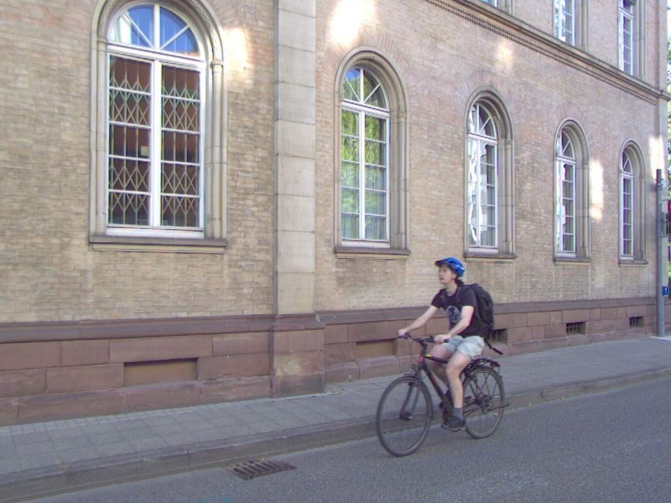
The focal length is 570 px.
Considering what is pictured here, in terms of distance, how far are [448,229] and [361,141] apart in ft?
6.76

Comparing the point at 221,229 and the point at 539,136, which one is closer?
the point at 221,229

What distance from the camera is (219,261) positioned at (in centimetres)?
651

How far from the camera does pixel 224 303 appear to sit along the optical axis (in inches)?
258

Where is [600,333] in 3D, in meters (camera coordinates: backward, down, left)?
(-13.19, 1.76, -5.82)

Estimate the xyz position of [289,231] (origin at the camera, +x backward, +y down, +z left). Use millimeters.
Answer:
(-6959, -239, 581)

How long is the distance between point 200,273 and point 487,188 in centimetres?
656

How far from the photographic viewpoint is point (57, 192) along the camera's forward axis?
5.54 meters

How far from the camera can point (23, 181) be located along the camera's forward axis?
17.7ft

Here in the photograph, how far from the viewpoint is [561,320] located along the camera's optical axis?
13.0m

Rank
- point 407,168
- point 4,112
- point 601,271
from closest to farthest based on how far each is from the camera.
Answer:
point 4,112 → point 407,168 → point 601,271

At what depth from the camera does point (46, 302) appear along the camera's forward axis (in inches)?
214

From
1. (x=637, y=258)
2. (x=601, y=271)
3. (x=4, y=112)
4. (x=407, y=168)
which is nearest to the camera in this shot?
(x=4, y=112)

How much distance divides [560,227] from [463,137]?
3.94m

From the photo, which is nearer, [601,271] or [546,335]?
[546,335]

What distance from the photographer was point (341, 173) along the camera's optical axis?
8.54 metres

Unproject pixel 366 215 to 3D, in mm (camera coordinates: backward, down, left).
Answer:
(-8988, -548, -466)

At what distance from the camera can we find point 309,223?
23.5 feet

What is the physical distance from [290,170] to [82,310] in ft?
9.59

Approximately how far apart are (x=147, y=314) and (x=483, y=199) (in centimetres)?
715

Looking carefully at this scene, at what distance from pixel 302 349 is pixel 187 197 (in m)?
2.27

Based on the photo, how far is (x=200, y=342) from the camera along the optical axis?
6.27 m
